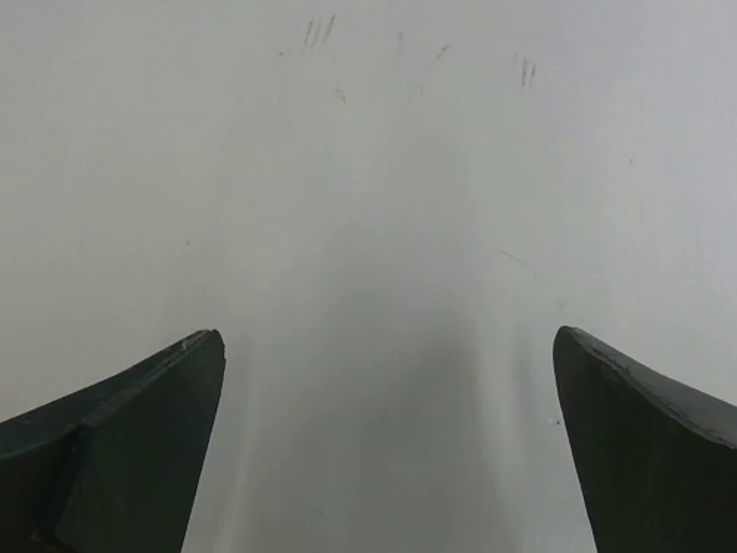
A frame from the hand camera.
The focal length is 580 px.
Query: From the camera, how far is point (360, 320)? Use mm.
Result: 198 millimeters
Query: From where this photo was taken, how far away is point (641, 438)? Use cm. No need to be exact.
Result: 10 centimeters
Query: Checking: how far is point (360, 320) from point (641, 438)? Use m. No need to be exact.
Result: 0.11 meters
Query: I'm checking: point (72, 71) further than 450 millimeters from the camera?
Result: no
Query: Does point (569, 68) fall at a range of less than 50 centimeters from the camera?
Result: yes
